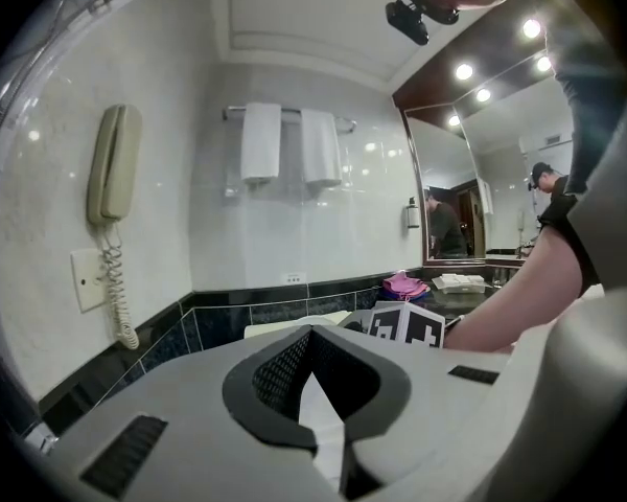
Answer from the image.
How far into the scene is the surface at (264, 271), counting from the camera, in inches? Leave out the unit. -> 23.3
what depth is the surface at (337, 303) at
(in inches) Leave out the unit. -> 27.0
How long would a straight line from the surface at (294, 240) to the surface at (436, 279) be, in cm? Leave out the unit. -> 76.2
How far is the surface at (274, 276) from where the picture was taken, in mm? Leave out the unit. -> 603
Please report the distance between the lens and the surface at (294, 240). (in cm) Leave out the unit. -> 61.9
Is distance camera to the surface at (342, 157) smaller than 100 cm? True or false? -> True.
